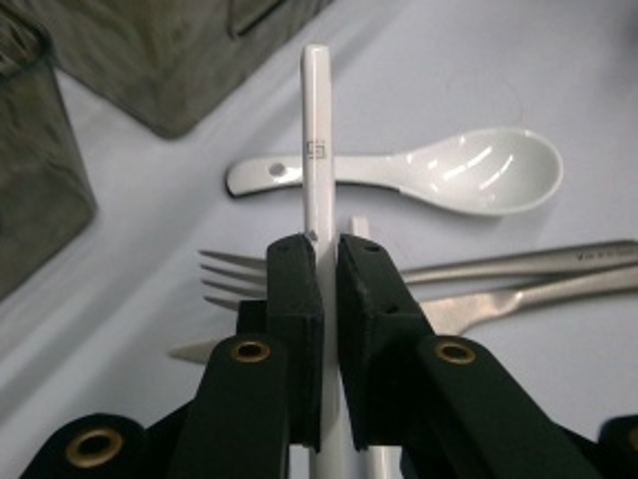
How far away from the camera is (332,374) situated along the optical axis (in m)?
0.09

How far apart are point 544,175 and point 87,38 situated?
18.6 centimetres

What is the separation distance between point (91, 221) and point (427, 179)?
0.438 feet

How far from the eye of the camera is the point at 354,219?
0.20 meters

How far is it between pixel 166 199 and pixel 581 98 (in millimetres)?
218

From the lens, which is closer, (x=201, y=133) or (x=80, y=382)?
(x=80, y=382)

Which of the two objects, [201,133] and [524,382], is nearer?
[524,382]

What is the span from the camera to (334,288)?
0.10 m

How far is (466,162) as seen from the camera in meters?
0.21

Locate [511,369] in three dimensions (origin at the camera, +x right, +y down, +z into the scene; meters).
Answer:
(0.071, 0.048, 0.183)

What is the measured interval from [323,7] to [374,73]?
48mm

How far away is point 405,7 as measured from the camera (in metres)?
0.27

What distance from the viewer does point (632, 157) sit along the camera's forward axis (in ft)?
0.81

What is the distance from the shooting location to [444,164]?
0.21 m

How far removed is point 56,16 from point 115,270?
0.10 metres

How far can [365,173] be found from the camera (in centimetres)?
19.4

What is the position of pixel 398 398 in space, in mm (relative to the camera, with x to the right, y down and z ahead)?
(12, 25, 75)

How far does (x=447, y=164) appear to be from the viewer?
207mm

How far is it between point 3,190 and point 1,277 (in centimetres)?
3.6

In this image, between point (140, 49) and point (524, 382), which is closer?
point (140, 49)

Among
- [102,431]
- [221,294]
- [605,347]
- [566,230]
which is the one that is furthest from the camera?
[566,230]

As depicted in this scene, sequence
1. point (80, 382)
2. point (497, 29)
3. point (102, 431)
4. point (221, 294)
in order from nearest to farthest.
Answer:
point (102, 431)
point (80, 382)
point (221, 294)
point (497, 29)

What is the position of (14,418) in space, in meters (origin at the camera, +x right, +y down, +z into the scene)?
(-0.095, 0.056, 0.141)
